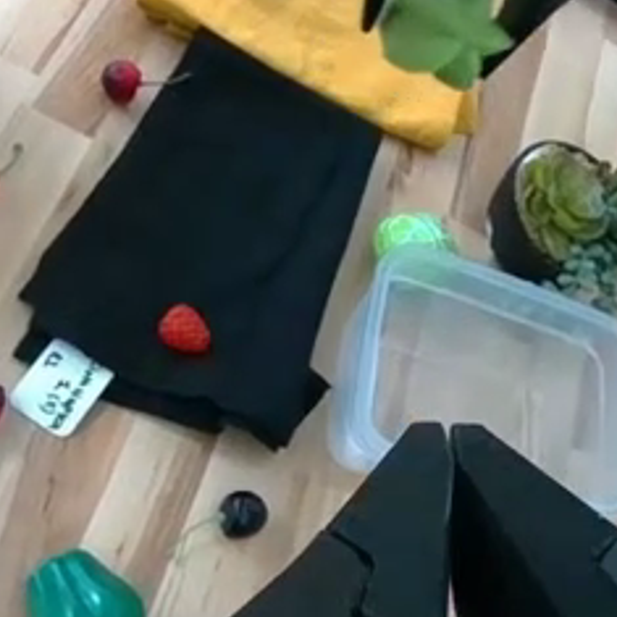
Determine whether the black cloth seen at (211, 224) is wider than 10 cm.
yes
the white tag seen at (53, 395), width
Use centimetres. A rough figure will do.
I'd put it at 4 cm.
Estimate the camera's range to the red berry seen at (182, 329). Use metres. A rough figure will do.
0.46 m or so.
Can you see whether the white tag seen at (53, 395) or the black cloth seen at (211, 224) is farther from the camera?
It would be the black cloth.
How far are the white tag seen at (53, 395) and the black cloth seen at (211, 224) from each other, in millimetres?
roughly 135 mm
